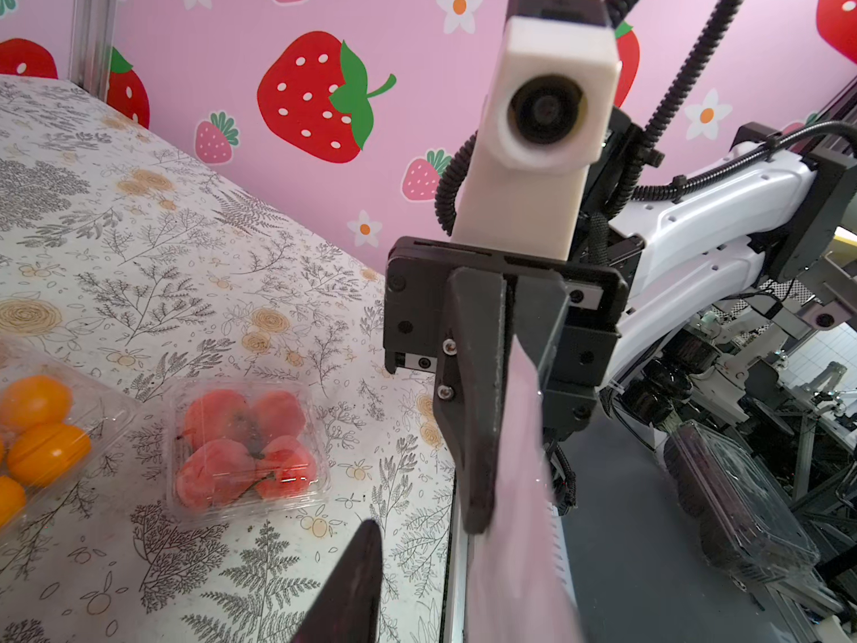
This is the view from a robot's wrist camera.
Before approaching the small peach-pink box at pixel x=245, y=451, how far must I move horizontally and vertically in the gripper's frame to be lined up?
left 0.133 metres, down 0.101 metres
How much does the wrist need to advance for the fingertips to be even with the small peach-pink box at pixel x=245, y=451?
0.124 metres
